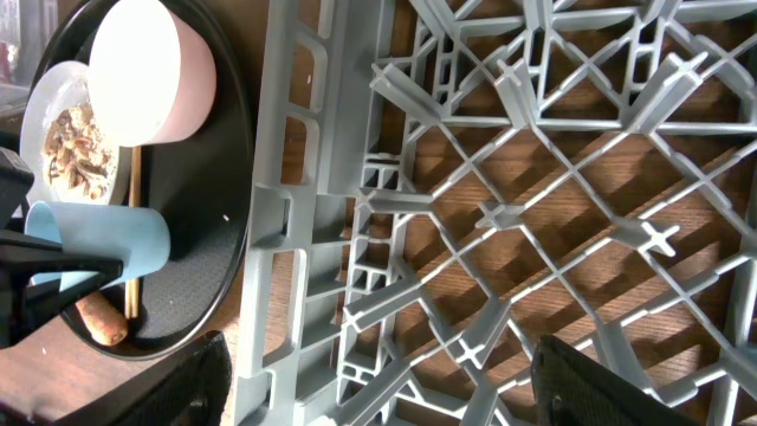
<question>How far from the camera would you say the cup at (107,231) is? Use cm. A rough figure will do. Don't use digits.</question>
<answer>Thirty centimetres</answer>
<question>Ignoring left-right and up-down, how far ahead of the fingers along the gripper's pointing direction is the black tray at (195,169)? Use cm. A rough figure will do. Don't use digits.</question>
<answer>Twenty-six centimetres</answer>
<question>The black tray sideways from the fingers: how far? Use cm. A rough figure will do. Don't use digits.</question>
<answer>Left by sixteen centimetres</answer>
<question>How much do the fingers need to go left or right to get in line with the cup at (107,231)? Use cm. A rough figure will do. Don't use digits.</question>
<answer>Left by twenty-one centimetres</answer>
